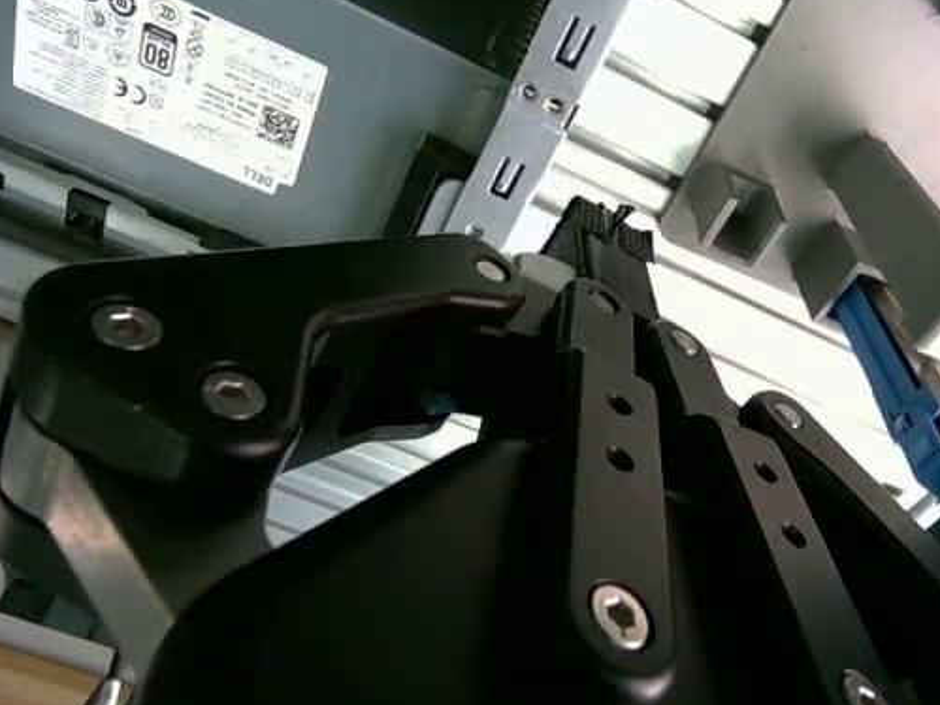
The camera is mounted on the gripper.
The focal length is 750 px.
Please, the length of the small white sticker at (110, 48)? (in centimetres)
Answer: 7.8 centimetres
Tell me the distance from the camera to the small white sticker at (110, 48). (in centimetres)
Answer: 19.1 centimetres
